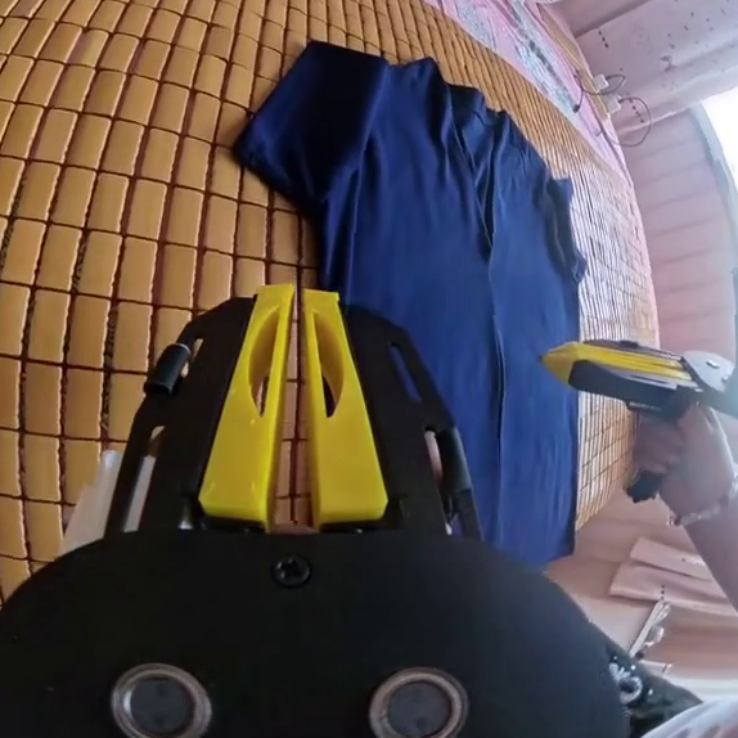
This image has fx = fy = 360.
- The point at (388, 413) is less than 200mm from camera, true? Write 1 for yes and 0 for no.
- 1
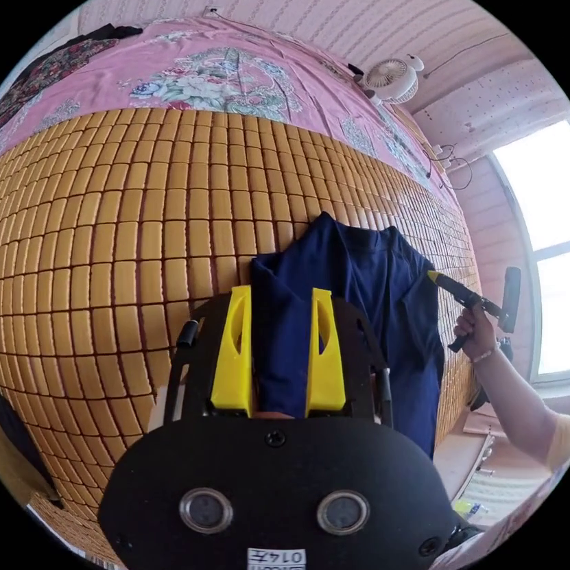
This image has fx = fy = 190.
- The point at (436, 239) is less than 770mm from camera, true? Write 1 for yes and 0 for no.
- 1
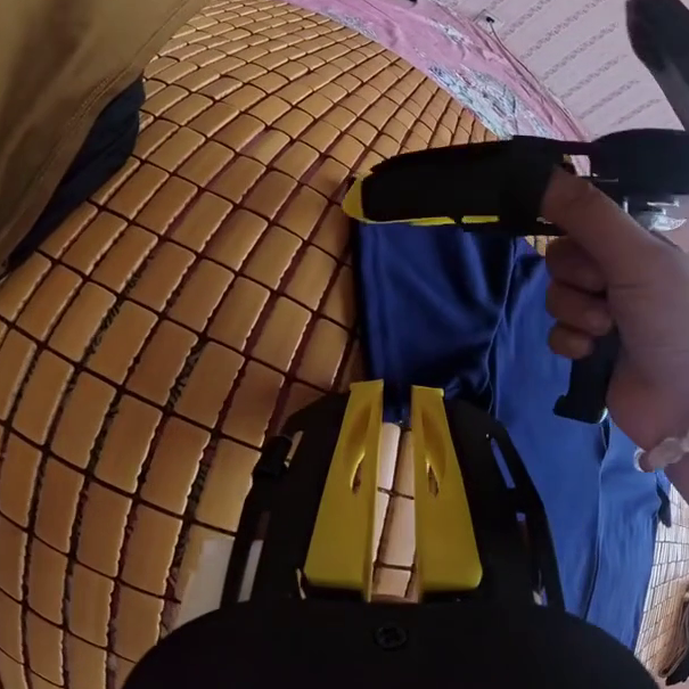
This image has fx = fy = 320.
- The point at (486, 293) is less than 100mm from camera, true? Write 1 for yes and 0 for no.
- 0
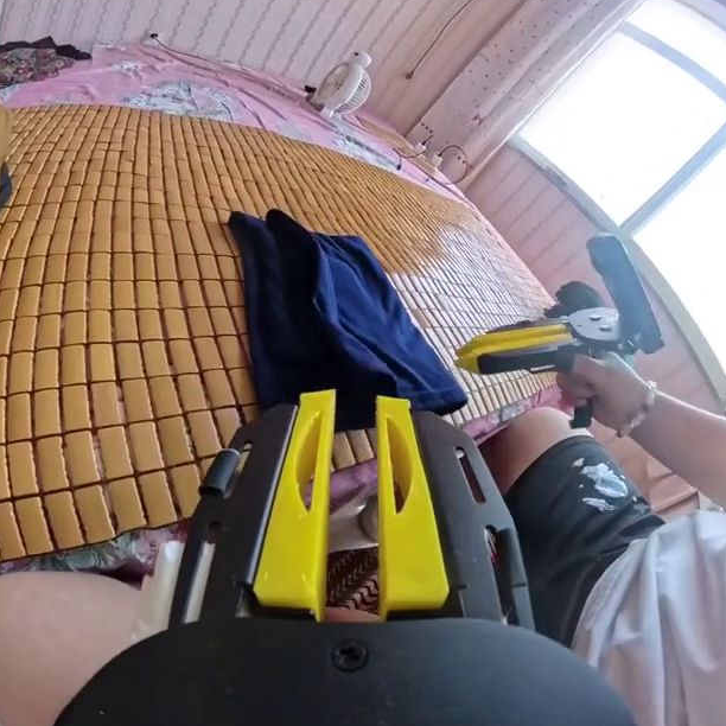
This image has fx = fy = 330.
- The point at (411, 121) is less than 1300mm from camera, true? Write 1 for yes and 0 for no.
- 0
